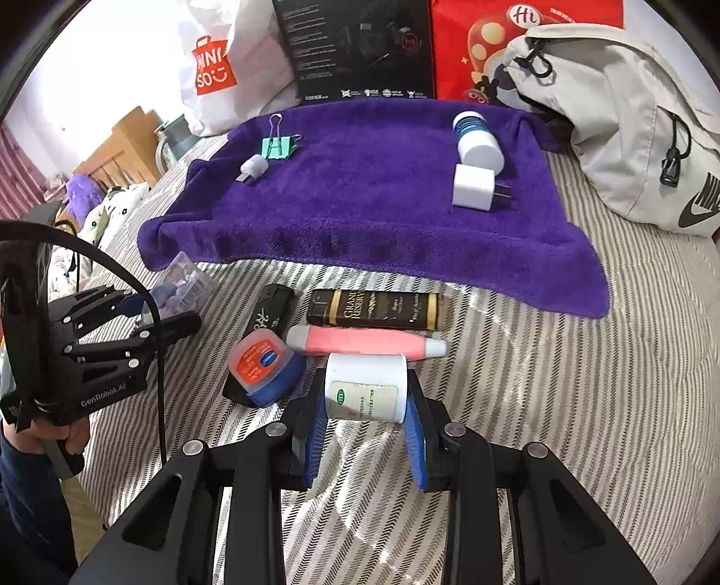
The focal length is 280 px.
Q: Before I go further, how long is the brown tube?
a) 8 centimetres b) 5 centimetres c) 4 centimetres
A: a) 8 centimetres
Q: Judging by the image, how wide do you think the brown tube is?
a) 1 centimetre b) 2 centimetres
A: b) 2 centimetres
Q: Please identify which of the white bottle located at (x=478, y=149) and the brown tube is nearest the camera.
a) the brown tube b) the white bottle
A: a) the brown tube
